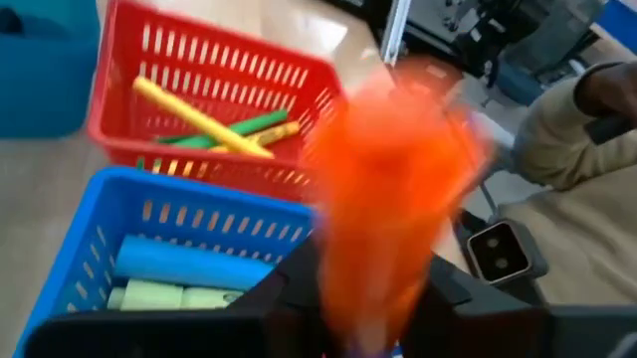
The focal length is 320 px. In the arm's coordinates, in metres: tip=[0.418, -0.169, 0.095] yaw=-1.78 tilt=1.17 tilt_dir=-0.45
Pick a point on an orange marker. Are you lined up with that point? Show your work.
Orange marker: at (383, 229)
Spot straight below the gripper: (256, 323)
Error right in the image: about -0.020 m, after correcting for the viewing angle (in raw pixels, the point is right of the landing spot)
Error up in the image: about -0.028 m, after correcting for the viewing angle (in raw pixels, the point is above the landing spot)
Image right, in the arm's axes = (cos(yaw), sin(yaw)) = (cos(-1.78), sin(-1.78)) = (-0.208, -0.978)
Image up, in the arm's axes = (-sin(yaw), cos(yaw)) = (0.978, -0.208)
Move = error right * image right + error up * image up = -0.020 * (-0.208, -0.978) + (-0.028) * (0.978, -0.208) = (-0.023, 0.025) m
Goal = tip + move = (0.418, -0.169) + (-0.023, 0.025) = (0.395, -0.144) m
Distance to move = sqrt((-0.023)^2 + 0.025^2) = 0.034 m
Lined up (within 0.02 m)? 0.034 >= 0.02, so no
